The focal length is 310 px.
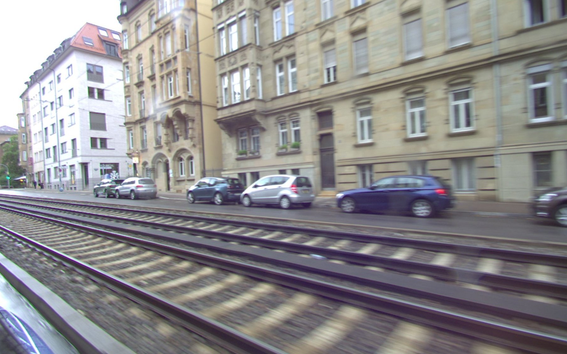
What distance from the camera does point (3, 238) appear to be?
866 cm

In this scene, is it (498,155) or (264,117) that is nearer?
(498,155)

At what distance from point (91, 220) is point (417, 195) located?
1126cm

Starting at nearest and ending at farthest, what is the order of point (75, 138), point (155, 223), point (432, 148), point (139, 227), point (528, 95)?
point (139, 227) < point (155, 223) < point (528, 95) < point (432, 148) < point (75, 138)

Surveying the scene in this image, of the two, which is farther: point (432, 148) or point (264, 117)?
point (264, 117)

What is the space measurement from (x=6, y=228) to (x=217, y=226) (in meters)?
7.81

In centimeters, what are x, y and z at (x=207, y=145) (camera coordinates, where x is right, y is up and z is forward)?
(-645, 259, 2667)

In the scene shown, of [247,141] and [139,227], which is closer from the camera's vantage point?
[139,227]

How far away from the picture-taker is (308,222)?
863cm

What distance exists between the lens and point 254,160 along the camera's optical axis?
21878 mm

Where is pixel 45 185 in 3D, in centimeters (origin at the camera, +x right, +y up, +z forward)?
(-4209, -146, 5474)

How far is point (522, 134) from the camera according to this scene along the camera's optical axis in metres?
12.5

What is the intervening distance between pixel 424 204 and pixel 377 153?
6.20m

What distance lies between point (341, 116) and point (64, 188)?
48668mm

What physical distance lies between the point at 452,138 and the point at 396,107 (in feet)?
9.71

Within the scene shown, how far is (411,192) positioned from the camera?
10.8 metres

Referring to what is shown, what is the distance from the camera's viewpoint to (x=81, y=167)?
1746 inches

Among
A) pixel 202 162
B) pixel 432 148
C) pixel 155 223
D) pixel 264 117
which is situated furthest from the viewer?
pixel 202 162

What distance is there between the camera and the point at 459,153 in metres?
13.9

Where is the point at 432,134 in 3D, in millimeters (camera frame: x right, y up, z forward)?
(6833, 1907, 14627)

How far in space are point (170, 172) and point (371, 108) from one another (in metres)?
19.5

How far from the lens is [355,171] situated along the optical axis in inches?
671

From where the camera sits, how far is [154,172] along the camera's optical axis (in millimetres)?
31355
